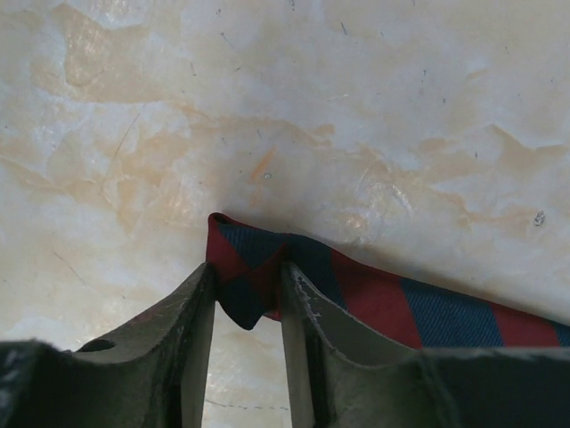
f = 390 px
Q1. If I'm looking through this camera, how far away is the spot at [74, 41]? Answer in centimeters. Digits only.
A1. 12.4

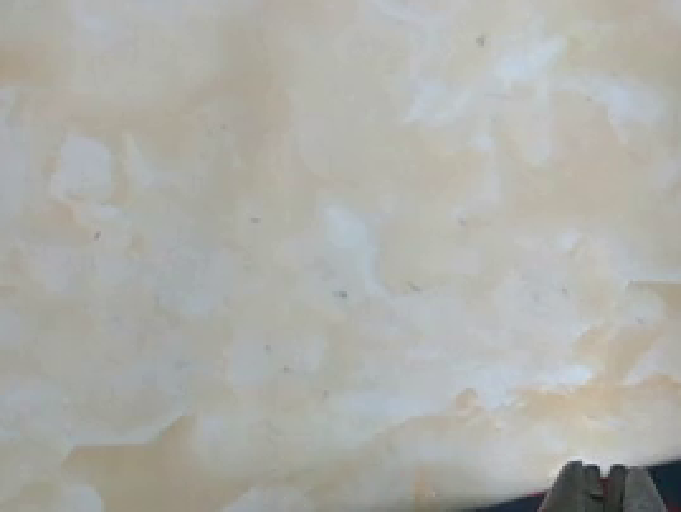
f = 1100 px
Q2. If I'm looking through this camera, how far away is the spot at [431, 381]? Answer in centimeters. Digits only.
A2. 29.0

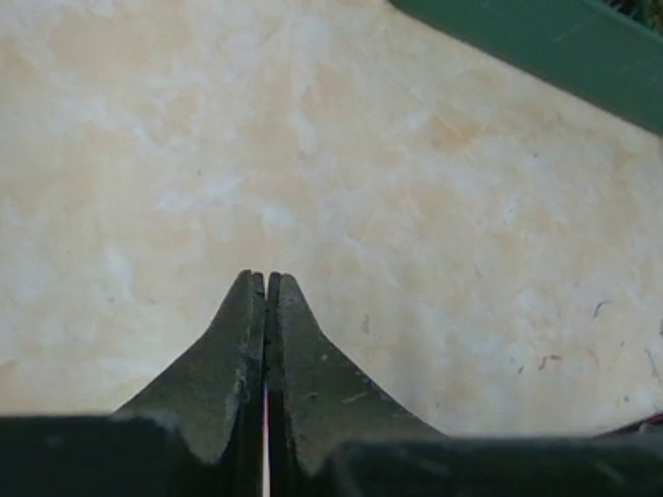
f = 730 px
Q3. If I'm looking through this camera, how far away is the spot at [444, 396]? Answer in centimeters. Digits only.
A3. 40.7

